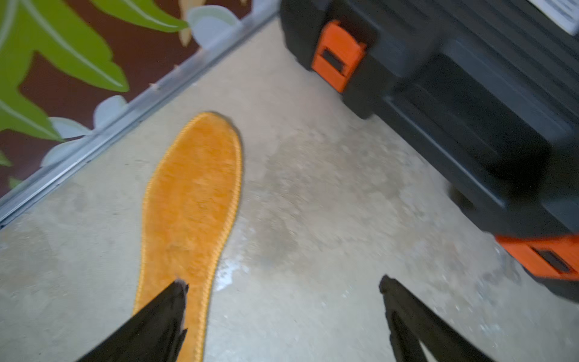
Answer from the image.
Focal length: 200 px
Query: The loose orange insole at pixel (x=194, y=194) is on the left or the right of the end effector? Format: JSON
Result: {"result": "left"}
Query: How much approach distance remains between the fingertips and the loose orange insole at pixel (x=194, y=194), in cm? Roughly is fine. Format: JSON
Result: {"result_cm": 9}
